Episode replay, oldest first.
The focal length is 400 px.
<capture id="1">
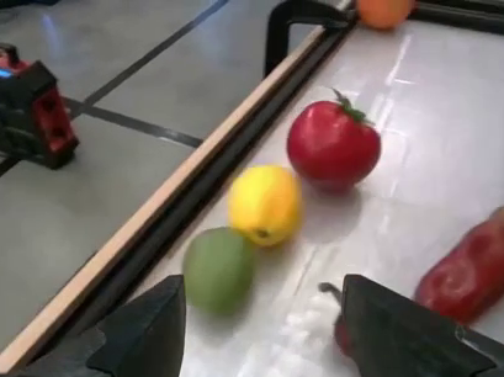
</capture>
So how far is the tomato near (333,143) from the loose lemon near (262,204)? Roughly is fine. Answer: ~7 cm
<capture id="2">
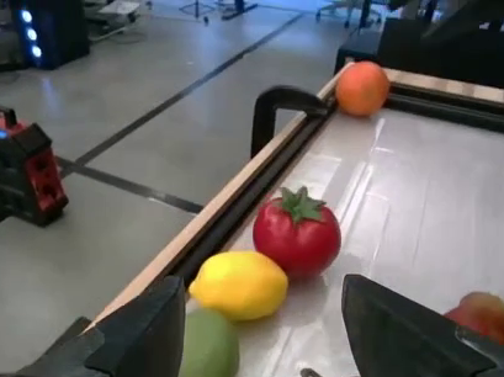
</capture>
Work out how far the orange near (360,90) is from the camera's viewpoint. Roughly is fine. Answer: ~55 cm
